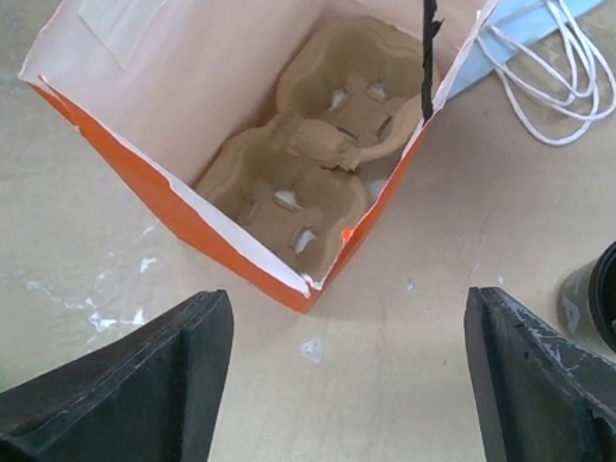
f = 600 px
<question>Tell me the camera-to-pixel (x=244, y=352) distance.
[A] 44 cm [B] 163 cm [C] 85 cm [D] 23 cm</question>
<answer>A</answer>
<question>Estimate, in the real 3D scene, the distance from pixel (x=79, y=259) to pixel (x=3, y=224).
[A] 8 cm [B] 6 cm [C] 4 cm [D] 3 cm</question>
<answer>B</answer>
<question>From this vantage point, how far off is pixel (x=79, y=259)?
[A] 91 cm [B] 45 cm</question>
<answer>B</answer>
